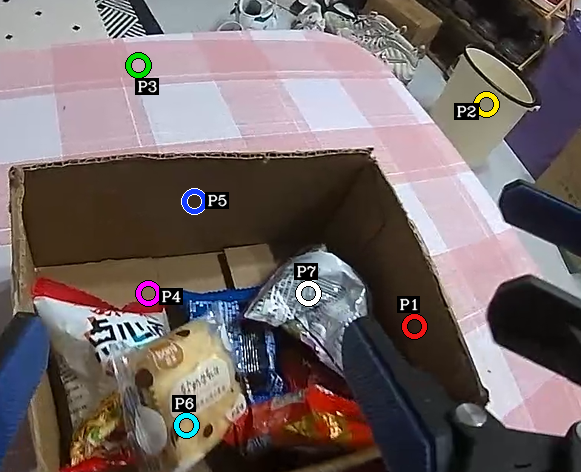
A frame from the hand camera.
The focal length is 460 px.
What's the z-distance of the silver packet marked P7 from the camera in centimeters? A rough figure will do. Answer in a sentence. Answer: In camera coordinates, the silver packet marked P7 has a depth of 31 centimeters.
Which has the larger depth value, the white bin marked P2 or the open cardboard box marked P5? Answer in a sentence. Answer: Depth comparison of the white bin marked P2 and the open cardboard box marked P5: the farther is the white bin.
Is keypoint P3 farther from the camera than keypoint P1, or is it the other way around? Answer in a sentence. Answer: From the camera's viewpoint, the farther of keypoint P3 and keypoint P1 is keypoint P3.
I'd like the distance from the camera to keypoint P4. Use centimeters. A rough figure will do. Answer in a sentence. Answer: Relative to the camera, keypoint P4 sits at a depth of 33 centimeters.
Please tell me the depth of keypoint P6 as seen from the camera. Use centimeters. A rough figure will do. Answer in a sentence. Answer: The z-distance from the camera to keypoint P6 is 22 centimeters.
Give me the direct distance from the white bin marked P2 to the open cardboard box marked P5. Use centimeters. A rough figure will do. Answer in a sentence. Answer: A straight line from the white bin marked P2 to the open cardboard box marked P5 would be 146 centimeters long.
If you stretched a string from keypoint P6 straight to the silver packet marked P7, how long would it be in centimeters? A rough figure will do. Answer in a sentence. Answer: Keypoint P6 and the silver packet marked P7 sit about 12 centimeters from each other.
